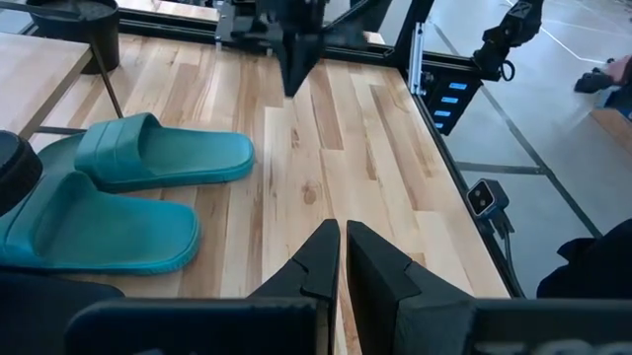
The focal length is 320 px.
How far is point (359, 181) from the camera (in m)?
0.507
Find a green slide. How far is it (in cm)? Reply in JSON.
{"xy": [134, 154], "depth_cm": 38.8}
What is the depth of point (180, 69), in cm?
61.2
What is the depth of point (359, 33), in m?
0.418
